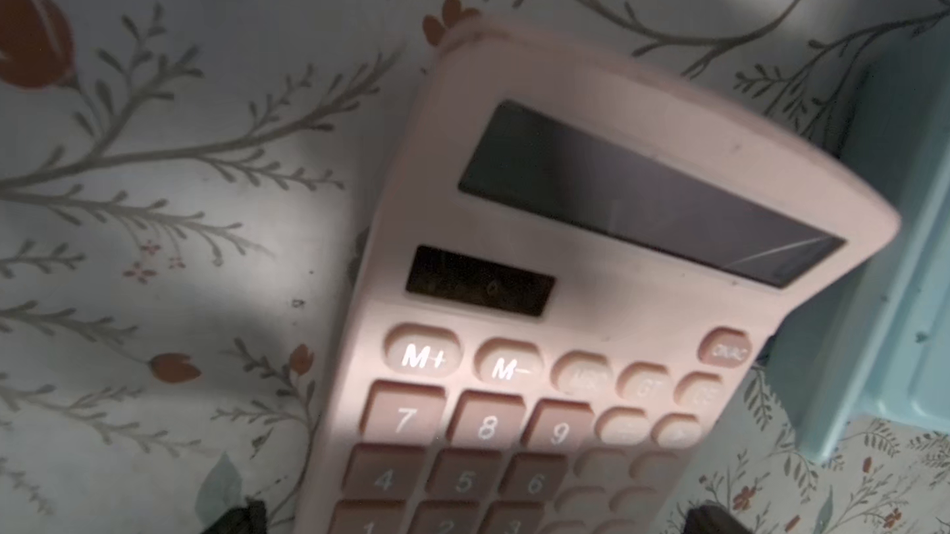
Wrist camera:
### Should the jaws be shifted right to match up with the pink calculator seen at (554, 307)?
Yes

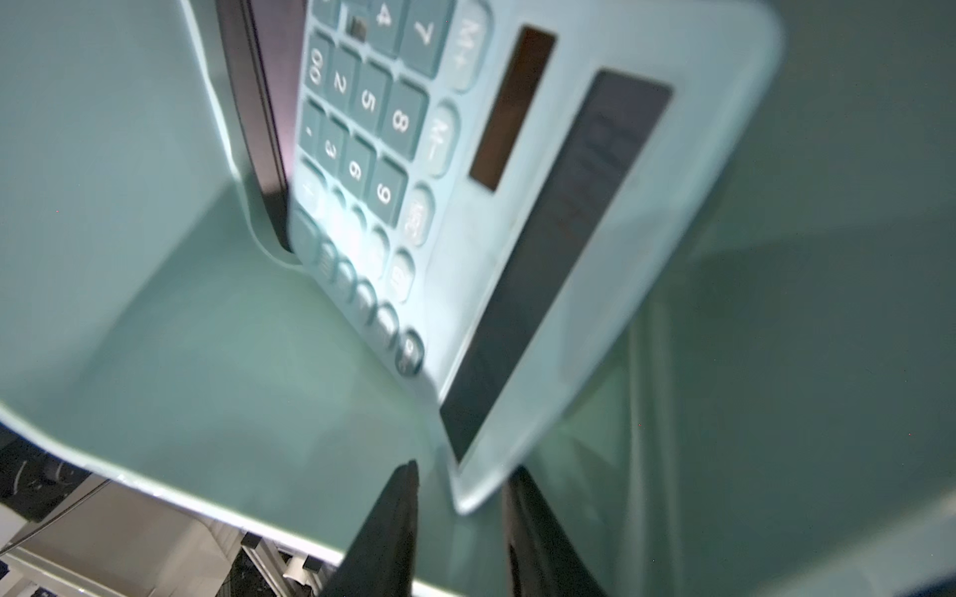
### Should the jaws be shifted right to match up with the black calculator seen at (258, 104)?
No

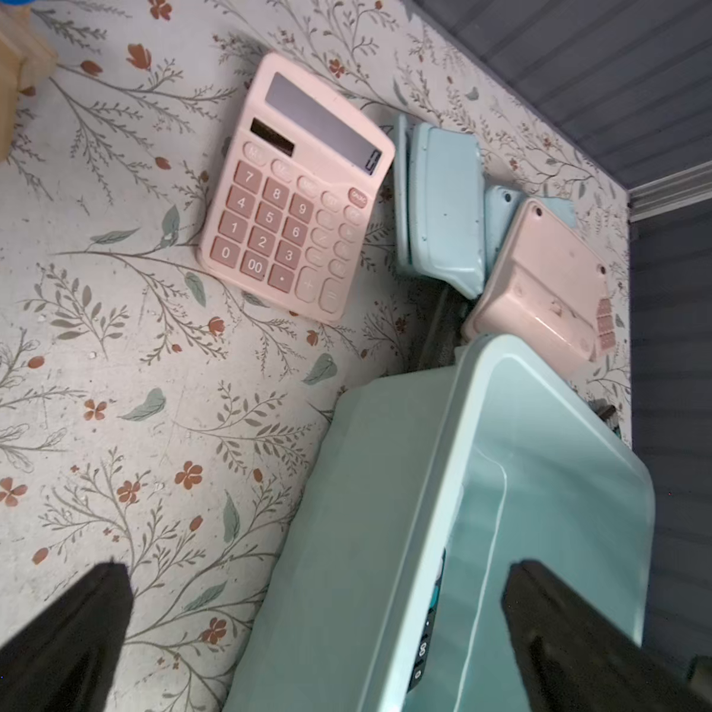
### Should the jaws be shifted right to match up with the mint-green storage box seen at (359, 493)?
Yes

